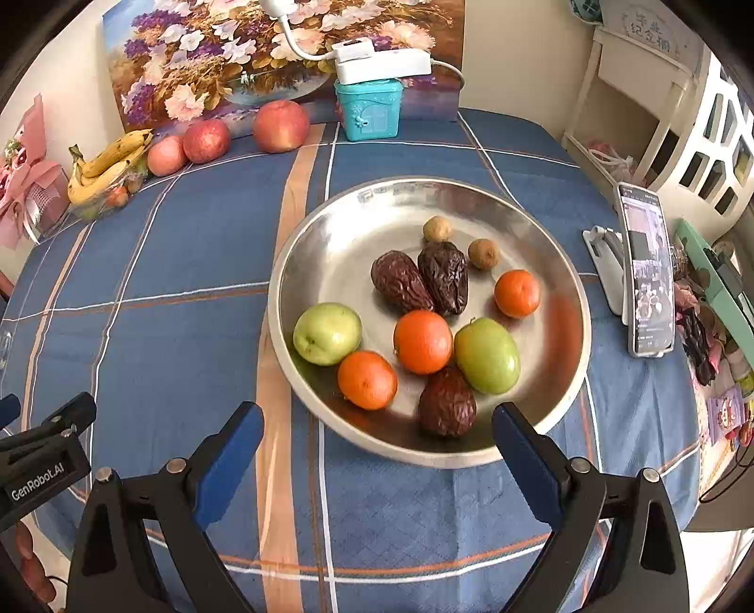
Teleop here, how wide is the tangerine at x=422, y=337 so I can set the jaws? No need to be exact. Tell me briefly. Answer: 3 centimetres, roughly.
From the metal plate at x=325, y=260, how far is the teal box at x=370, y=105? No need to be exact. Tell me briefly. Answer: Best guess: 23 centimetres.
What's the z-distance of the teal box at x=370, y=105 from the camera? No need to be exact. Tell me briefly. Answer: Close to 28 centimetres.
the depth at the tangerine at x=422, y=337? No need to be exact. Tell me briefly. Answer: Depth: 16 centimetres.
